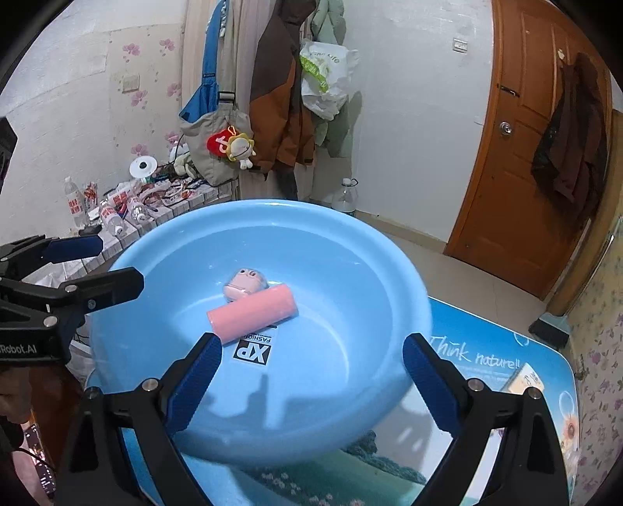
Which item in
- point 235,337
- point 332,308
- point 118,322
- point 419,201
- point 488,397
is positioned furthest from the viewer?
point 419,201

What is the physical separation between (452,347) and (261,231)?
259 millimetres

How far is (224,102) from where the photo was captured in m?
0.69

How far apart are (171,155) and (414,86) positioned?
133.6 centimetres

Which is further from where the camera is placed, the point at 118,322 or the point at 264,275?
the point at 264,275

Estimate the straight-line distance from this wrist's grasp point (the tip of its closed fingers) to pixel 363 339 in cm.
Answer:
8.7

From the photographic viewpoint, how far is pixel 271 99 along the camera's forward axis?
715 millimetres

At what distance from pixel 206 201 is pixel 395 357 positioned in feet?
3.02

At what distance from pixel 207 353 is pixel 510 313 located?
1512 mm

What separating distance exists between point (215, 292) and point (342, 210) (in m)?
1.27

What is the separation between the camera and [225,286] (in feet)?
0.80

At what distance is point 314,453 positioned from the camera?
75mm

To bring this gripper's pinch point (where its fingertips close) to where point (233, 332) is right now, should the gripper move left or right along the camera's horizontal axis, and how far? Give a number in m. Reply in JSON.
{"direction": "left", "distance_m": 0.073}

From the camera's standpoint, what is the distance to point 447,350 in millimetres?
227

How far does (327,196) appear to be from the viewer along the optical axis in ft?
5.28

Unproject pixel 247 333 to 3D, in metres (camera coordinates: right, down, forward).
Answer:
(-0.062, 0.064, 0.217)

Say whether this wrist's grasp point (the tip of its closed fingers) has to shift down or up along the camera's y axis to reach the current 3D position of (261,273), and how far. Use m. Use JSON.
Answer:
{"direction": "up", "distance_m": 0.029}

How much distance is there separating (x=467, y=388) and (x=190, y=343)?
22.9 centimetres

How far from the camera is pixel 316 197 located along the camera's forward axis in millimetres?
1654

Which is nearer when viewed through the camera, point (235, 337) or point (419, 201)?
point (235, 337)

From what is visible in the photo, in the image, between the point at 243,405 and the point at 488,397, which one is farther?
the point at 243,405

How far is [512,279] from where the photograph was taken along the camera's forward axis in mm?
1167

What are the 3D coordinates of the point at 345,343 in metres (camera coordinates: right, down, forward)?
(0.032, 0.075, 0.222)

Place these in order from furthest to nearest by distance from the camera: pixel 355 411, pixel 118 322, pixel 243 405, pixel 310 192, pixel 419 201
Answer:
1. pixel 310 192
2. pixel 419 201
3. pixel 243 405
4. pixel 118 322
5. pixel 355 411

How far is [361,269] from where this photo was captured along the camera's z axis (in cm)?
22.3

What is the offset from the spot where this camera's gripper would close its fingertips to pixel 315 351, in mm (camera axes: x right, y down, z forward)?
(2, 45, 90)

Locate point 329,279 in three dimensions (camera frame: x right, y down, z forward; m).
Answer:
(0.018, 0.013, 0.251)
